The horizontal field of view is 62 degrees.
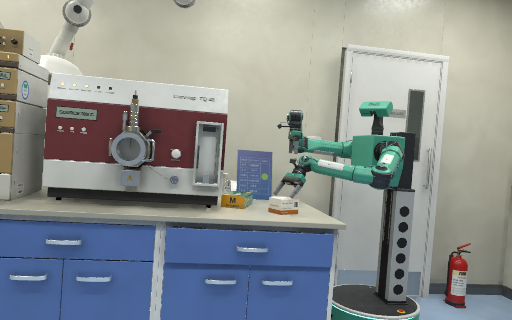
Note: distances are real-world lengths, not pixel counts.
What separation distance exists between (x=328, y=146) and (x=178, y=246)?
1371mm

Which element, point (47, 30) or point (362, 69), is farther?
point (362, 69)

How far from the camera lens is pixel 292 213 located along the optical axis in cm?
206.6

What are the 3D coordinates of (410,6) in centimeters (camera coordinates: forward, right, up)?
(358.8, 131.3, 130.4)

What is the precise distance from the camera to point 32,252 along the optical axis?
170.3 cm

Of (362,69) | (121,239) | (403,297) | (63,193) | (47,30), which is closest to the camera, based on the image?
(121,239)

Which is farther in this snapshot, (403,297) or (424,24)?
(424,24)

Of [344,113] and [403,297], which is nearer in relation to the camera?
[403,297]

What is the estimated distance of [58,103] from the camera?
1881 mm

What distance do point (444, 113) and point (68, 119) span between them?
306.7cm

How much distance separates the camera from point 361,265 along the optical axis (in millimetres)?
3494

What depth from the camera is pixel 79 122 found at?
1899mm

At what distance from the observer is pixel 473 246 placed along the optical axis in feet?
12.386

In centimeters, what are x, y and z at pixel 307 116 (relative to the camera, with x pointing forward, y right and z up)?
(347.6, 42.4, 35.8)

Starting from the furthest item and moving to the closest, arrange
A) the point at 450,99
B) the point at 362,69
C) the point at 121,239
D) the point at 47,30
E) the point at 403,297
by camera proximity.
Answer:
the point at 450,99
the point at 362,69
the point at 47,30
the point at 403,297
the point at 121,239

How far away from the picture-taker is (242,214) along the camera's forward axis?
194.7cm

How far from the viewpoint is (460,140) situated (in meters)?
3.714

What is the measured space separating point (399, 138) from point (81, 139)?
1.727 meters

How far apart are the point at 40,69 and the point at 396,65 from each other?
2643 mm

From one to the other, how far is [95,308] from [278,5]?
2.626 metres

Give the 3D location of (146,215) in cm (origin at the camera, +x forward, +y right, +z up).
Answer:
(174.6, -45.3, -22.9)

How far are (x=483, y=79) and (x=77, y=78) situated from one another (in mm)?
3366

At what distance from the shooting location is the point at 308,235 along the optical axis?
1.874 meters
